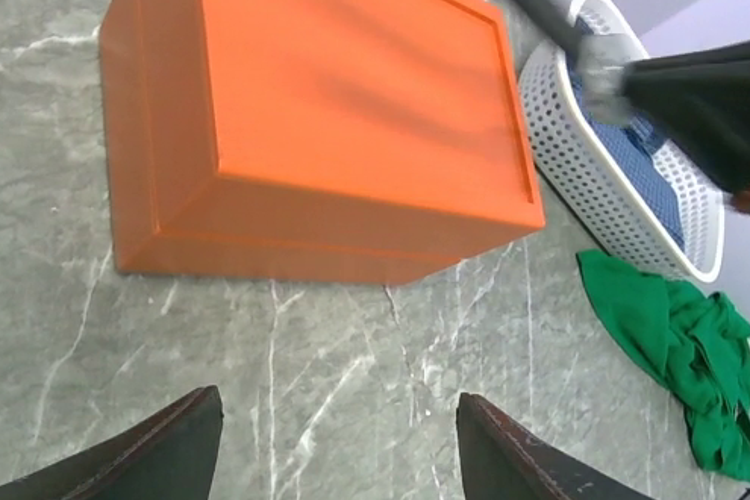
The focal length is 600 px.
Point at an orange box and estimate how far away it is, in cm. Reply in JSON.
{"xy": [314, 121], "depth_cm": 28.4}
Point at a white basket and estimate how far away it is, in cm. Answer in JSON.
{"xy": [573, 159], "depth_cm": 63.1}
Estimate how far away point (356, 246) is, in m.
0.375
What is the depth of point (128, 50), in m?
0.327
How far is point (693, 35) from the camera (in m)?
0.855
